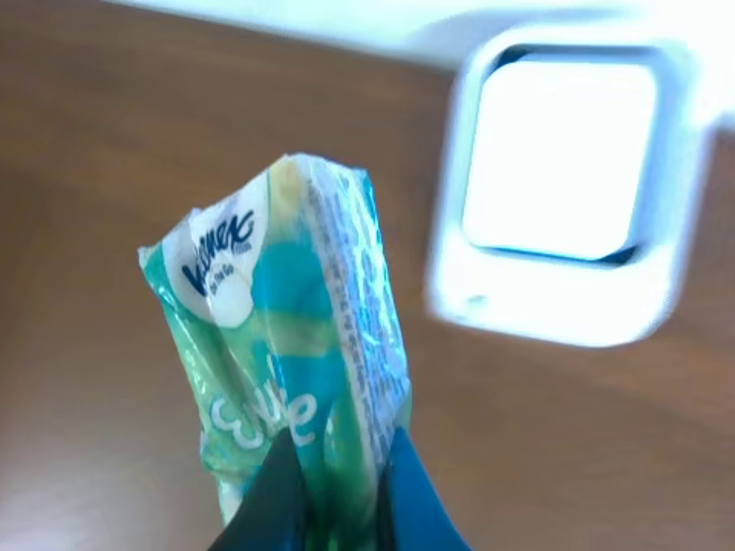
distance the tissue pack at (291, 337) to the scanner at (567, 184):
23.6 cm
farther of the tissue pack at (291, 337) and the scanner at (567, 184):
the scanner
the spot at (290, 146) depth value:
32.2 cm
measured depth of the spot at (452, 86):
31.1 cm
the spot at (452, 94) distance from viewpoint:
31.0 cm
